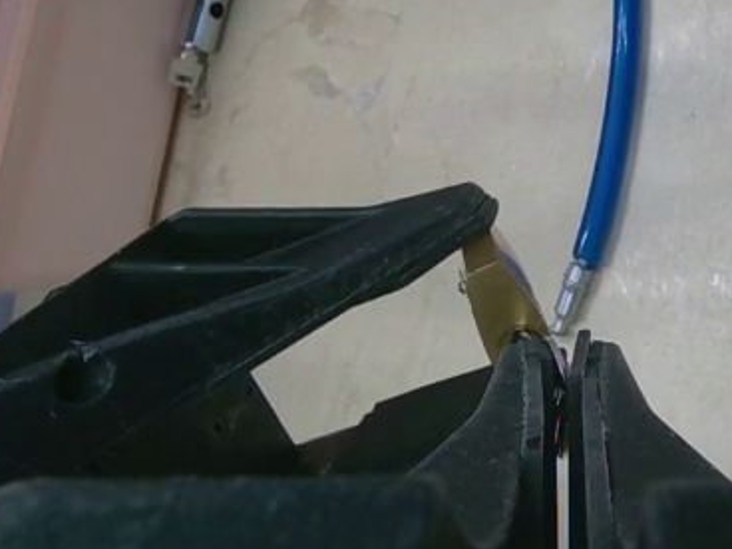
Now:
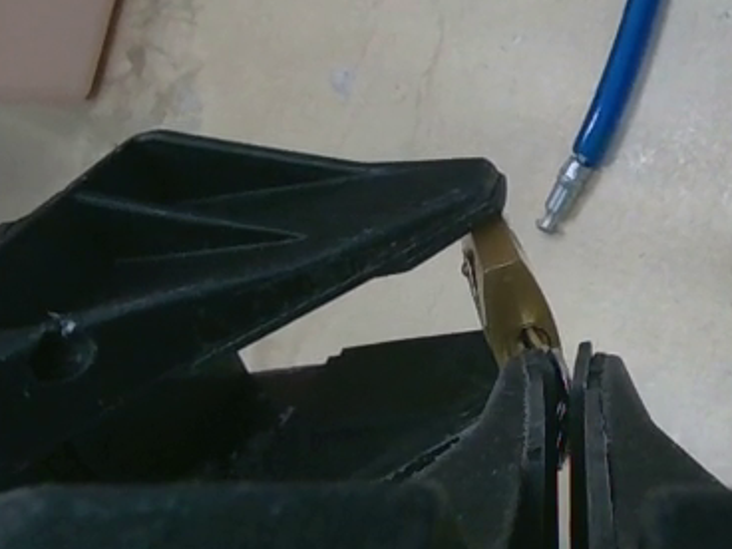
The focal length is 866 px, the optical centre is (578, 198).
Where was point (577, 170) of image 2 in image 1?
[580, 273]
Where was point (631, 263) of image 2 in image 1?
[640, 353]
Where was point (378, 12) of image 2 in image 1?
[390, 161]
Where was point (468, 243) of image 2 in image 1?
moved
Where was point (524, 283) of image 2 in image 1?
moved
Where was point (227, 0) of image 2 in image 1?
[257, 171]
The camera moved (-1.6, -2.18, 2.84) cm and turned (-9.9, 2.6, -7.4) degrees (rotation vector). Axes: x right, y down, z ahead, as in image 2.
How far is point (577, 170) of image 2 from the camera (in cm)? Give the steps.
In image 1: (580, 273)
Lens distortion: small
Corrected for the turn = (580, 273) rotated by (9.9, -2.6, 7.4) degrees = (541, 120)
Parallax in y = 120 − 170 = -50 px
Pixels from centre = 120 − 198 = -78 px
Depth = (focal length × move down − pixels from centre × move ahead) / parallax = (866 × (-2.18) − (-78) × 2.84) / (-50) = (-1887.88 − (-221.52)) / (-50) = -1666.36 / (-50) = 33.3 cm
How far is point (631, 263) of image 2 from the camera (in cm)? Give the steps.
In image 1: (640, 353)
Lens distortion: small
Corrected for the turn = (640, 353) rotated by (9.9, -2.6, 7.4) degrees = (589, 206)
Parallax in y = 206 − 263 = -57 px
Pixels from centre = 206 − 198 = 8 px
Depth = (focal length × move down − pixels from centre × move ahead) / parallax = (866 × (-2.18) − 8 × 2.84) / (-57) = (-1887.88 − 22.72) / (-57) = -1910.6 / (-57) = 33.5 cm
